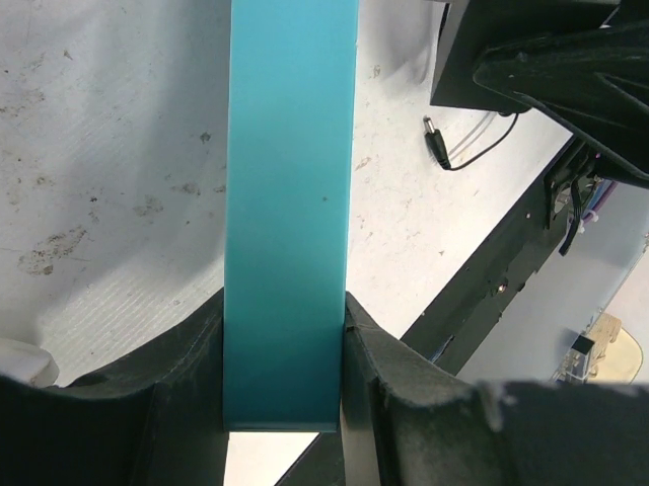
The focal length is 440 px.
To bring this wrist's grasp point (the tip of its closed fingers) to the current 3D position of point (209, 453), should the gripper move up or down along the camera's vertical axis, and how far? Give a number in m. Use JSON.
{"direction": "down", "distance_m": 0.030}

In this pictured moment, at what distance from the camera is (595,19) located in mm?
139

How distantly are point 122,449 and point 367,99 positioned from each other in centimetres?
19.2

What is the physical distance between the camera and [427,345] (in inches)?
14.46

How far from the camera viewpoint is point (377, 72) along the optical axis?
0.211 m

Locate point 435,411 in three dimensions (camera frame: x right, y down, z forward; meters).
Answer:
(0.011, 0.016, 0.042)

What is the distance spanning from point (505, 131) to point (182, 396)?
308 millimetres

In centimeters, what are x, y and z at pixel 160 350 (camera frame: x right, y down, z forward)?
(-3.4, 2.3, 9.0)

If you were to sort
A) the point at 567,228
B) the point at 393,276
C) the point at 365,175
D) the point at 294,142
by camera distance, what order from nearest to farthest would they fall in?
the point at 294,142 → the point at 365,175 → the point at 393,276 → the point at 567,228

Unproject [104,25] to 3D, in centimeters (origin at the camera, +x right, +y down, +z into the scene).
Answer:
(-6.5, -6.4, 12.7)

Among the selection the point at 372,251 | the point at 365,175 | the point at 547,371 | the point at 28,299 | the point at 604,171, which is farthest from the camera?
the point at 547,371

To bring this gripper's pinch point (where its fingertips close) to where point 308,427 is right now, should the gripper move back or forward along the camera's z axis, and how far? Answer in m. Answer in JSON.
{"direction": "back", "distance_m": 0.035}

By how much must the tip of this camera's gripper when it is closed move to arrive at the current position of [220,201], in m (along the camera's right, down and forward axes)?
(-0.030, -0.035, 0.029)

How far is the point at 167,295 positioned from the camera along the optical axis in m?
0.177

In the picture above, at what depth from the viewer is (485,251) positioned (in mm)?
377

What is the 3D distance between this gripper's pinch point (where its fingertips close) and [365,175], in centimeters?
10.7

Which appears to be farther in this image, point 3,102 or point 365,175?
point 365,175

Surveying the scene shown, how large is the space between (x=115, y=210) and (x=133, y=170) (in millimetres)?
15

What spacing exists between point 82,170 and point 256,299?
7.6 centimetres

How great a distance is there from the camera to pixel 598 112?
16.4 cm

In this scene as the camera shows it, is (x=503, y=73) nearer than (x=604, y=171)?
Yes

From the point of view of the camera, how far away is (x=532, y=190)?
0.397 m

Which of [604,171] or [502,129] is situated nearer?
[502,129]

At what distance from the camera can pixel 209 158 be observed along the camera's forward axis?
6.58 inches

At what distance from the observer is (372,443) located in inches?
2.52

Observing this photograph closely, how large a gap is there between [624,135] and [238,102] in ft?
0.474

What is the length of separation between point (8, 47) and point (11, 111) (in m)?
0.017
